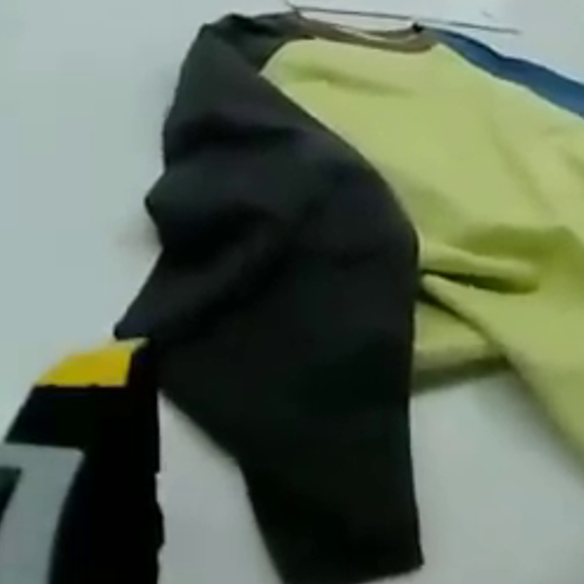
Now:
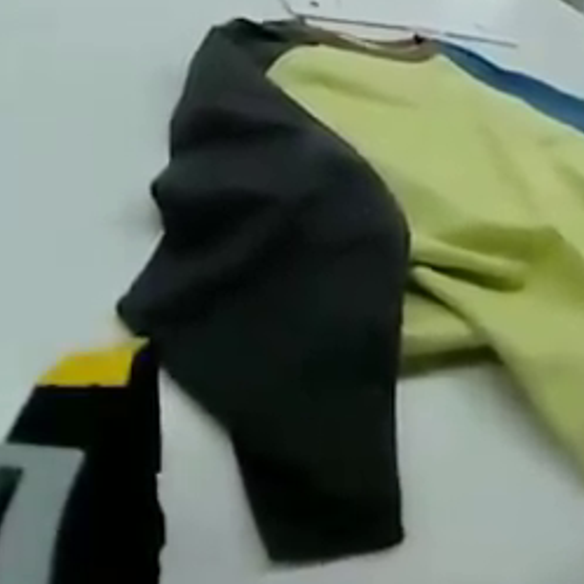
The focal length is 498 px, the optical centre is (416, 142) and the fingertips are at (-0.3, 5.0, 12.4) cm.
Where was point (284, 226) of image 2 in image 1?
[285, 237]
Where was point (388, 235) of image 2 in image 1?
[395, 243]
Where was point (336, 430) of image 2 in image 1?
[348, 454]
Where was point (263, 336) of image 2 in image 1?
[268, 356]
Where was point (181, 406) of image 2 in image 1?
[186, 433]
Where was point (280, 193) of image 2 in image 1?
[279, 202]
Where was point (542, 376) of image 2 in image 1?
[557, 384]
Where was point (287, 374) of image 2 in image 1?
[294, 396]
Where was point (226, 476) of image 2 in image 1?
[237, 505]
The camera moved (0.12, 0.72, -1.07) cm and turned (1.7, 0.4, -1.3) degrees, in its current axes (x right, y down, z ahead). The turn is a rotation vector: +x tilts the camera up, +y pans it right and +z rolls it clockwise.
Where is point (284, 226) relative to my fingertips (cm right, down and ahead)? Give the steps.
Match in image 1: (285, 237)
Lens distortion: small
Corrected for the turn = (285, 237) rotated by (-1.7, -0.4, 1.3) degrees = (278, 250)
Disparity in y = 250 - 226 = 24 px
Pixels from centre = 250 - 142 = 108 px
Depth = (focal length · move down - pixels from centre · move ahead) / disparity = (498 · 0.72 - 108 · (-1.07)) / 24 = (358.56 - (-115.56)) / 24 = 474.12 / 24 = 19.8 cm
Right of the camera ≈ -5.4 cm
Down from the camera ≈ 3.4 cm
Offset = (right, down, depth) - fingertips = (-5.4, 3.4, 19.8) - (-0.3, 5.0, 12.4) = (-5.1, -1.6, 7.4) cm
Would the fingertips close on that exact spot? no
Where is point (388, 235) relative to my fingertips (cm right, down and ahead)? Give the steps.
Match in image 1: (395, 243)
Lens distortion: small
Corrected for the turn = (395, 243) rotated by (-1.7, -0.4, 1.3) degrees = (389, 258)
Disparity in y = 258 - 235 = 23 px
Pixels from centre = 258 - 142 = 116 px
Depth = (focal length · move down - pixels from centre · move ahead) / disparity = (498 · 0.72 - 116 · (-1.07)) / 23 = (358.56 - (-124.12)) / 23 = 482.68 / 23 = 21.0 cm
Right of the camera = (x - centre x) · depth / focal length = (388 - 416) · 21.0 / 498 = -1.2 cm
Down from the camera = (y - centre y) · depth / focal length = (235 - 142) · 21.0 / 498 = 3.9 cm
Offset = (right, down, depth) - fingertips = (-1.2, 3.9, 21.0) - (-0.3, 5.0, 12.4) = (-0.9, -1.1, 8.6) cm
Would the fingertips close on that exact spot? no
